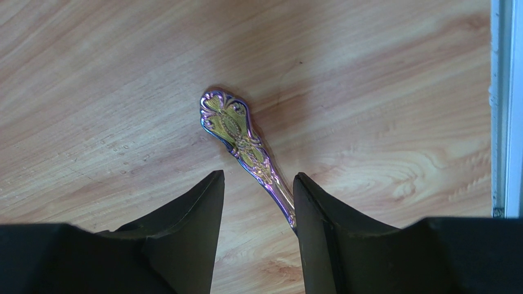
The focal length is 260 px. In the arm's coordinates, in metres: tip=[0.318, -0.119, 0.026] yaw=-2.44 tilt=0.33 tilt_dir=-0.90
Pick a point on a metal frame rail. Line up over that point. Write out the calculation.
Metal frame rail: pixel (504, 104)
Spot straight below the gripper: (257, 165)
Error right in the image ≈ 0.133 m
Error up in the image ≈ 0.036 m
Image right, in the arm's axes = (cos(yaw), sin(yaw)) = (cos(-2.44), sin(-2.44)) = (-0.764, -0.645)
Image up, in the arm's axes = (-sin(yaw), cos(yaw)) = (0.645, -0.764)
Move = error right × image right + error up × image up = 0.133 × (-0.764, -0.645) + 0.036 × (0.645, -0.764) = (-0.078, -0.113) m
Target = tip + move = (0.318, -0.119) + (-0.078, -0.113) = (0.240, -0.232) m
Distance to move = √((-0.078)² + (-0.113)²) = 0.137 m
Lined up to begin with (within 0.02 m)? 0.137 ≥ 0.02, so no
